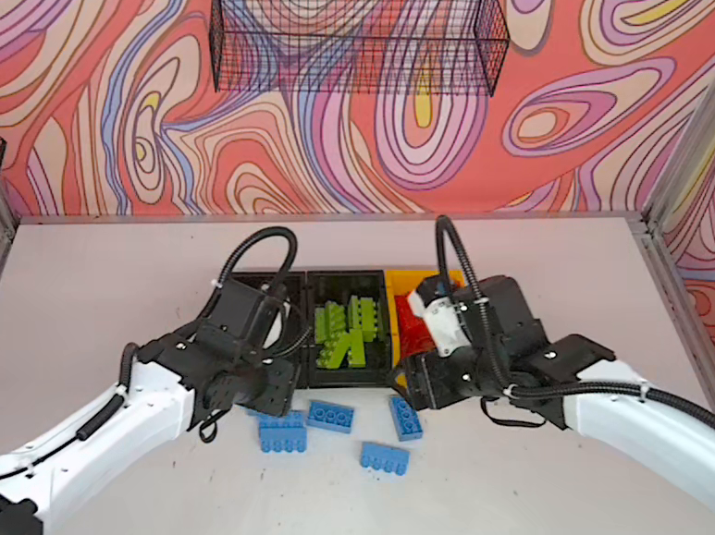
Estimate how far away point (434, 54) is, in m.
1.055
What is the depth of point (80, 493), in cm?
50.0
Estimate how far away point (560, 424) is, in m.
0.621
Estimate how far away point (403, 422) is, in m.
0.958
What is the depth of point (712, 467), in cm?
49.2
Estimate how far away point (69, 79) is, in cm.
106.7
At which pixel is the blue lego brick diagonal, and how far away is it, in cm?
(377, 455), 92.0 cm
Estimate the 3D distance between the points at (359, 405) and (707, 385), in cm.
53.8
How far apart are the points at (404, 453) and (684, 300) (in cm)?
62.1
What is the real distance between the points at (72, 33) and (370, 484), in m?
0.785
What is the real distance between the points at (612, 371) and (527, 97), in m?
0.645
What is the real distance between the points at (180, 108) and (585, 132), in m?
0.689
